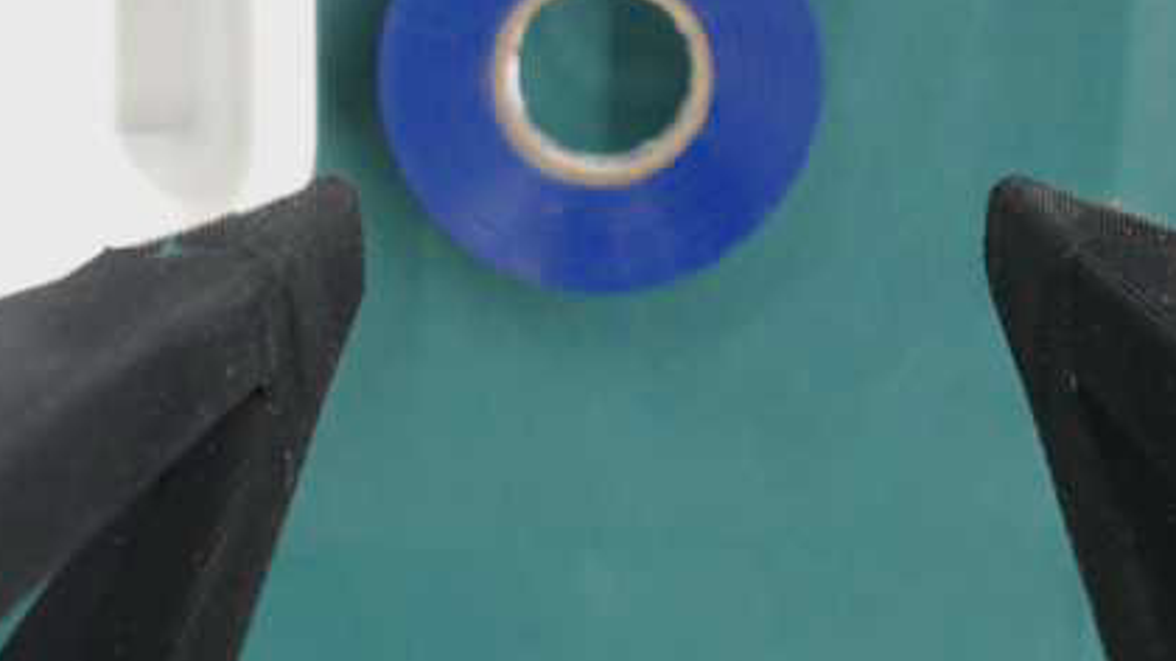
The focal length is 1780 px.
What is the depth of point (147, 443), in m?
0.119
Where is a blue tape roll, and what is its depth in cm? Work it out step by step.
Location: (572, 222)
Opposite edges: (379, 77), (819, 77)
Span in pixels = 819 − 379 = 440 px
Real span ≈ 7.4 cm
Distance from the camera = focal length × real span / span in pixels = 1780 × 7.4 / 440 = 29.9 cm
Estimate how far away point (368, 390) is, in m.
0.324
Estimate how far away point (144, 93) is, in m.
0.317
